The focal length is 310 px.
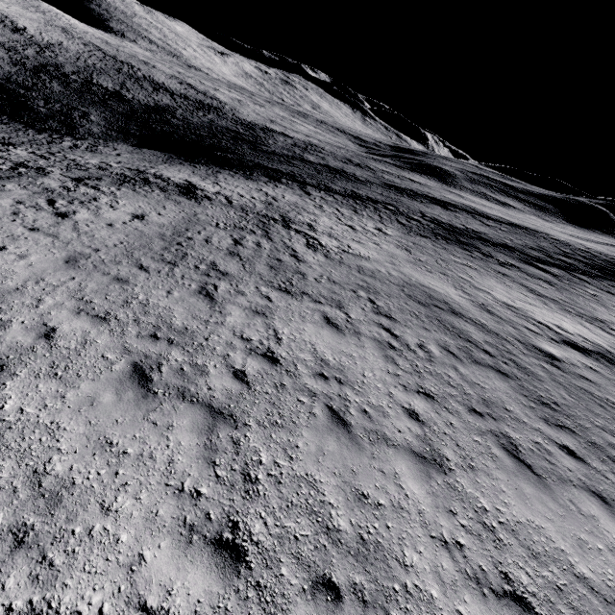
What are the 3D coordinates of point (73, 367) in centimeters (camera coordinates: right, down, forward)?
(-446, 115, 587)

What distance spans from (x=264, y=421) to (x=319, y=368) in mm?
2308

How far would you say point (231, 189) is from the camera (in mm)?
27375

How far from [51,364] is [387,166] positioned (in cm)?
8218

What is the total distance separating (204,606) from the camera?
346 centimetres

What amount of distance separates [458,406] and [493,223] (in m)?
40.1

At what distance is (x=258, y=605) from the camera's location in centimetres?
359

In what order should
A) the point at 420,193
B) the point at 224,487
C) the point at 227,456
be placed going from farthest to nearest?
1. the point at 420,193
2. the point at 227,456
3. the point at 224,487

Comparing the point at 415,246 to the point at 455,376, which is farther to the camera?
the point at 415,246

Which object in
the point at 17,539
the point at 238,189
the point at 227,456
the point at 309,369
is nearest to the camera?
the point at 17,539

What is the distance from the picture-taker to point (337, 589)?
3.93 metres

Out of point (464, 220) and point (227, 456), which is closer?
point (227, 456)

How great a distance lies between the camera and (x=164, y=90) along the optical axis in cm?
7494

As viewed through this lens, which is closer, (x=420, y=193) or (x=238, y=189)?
(x=238, y=189)

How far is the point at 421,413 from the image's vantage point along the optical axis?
7.35 meters

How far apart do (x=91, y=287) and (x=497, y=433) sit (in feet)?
36.5

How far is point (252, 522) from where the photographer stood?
4.34m

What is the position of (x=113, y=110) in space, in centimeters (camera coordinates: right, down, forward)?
(-3361, -3428, 5338)

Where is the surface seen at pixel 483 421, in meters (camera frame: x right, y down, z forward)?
(4.43, 2.86, 7.72)

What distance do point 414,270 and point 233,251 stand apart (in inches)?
422

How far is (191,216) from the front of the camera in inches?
677

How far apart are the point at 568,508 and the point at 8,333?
459 inches

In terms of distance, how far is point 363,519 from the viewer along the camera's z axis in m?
4.79
